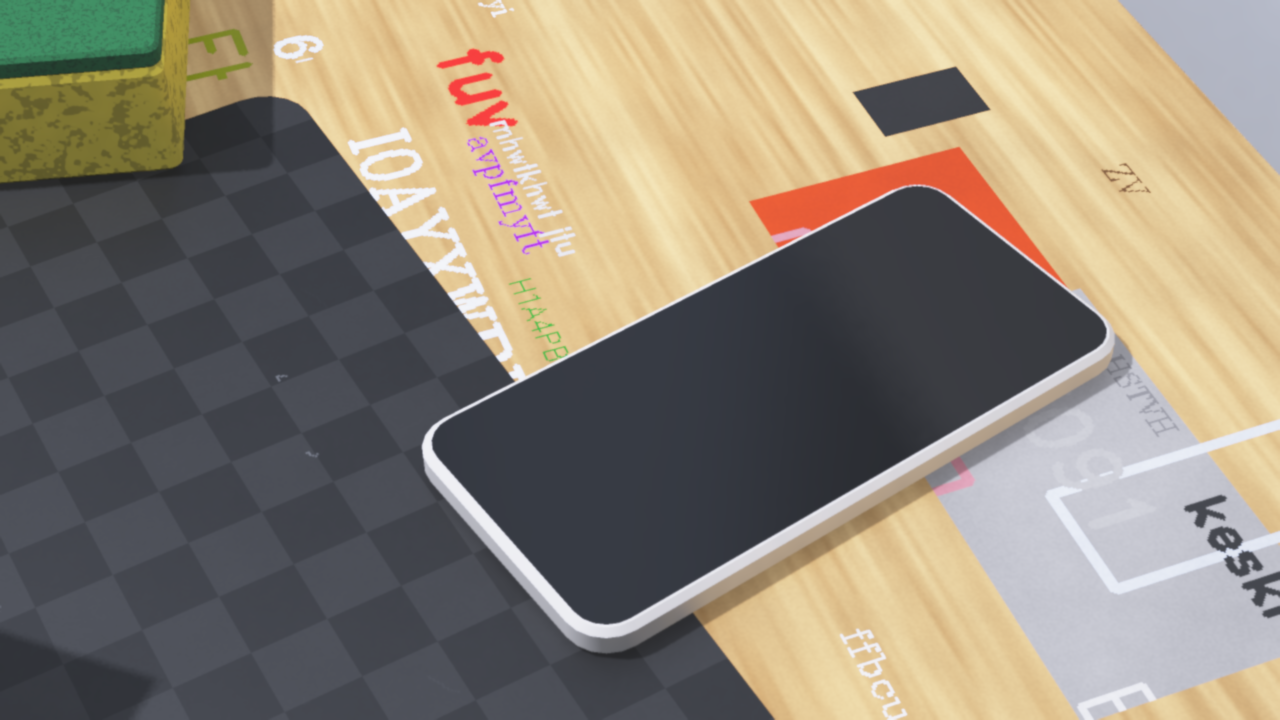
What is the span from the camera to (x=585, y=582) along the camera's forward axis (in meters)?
0.425

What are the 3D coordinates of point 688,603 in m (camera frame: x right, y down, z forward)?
(0.010, 0.049, 0.425)

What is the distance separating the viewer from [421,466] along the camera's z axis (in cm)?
45.9

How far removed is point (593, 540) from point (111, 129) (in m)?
0.174

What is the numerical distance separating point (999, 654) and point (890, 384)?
0.229ft

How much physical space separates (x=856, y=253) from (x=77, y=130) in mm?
192

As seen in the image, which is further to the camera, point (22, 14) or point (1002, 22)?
point (1002, 22)

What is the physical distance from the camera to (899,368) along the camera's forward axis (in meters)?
0.467

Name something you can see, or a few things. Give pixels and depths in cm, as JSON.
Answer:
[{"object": "phone", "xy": [760, 413], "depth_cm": 45.8}]

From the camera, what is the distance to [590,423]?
45.6cm

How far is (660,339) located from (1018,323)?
8.1cm

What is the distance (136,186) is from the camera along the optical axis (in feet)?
1.725

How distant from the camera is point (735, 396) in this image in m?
0.461

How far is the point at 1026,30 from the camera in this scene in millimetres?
569

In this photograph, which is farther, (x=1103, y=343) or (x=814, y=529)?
(x=1103, y=343)

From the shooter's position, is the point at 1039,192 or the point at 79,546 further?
the point at 1039,192

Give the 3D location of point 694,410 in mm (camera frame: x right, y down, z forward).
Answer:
(12, 11, 458)

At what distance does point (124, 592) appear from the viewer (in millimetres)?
435
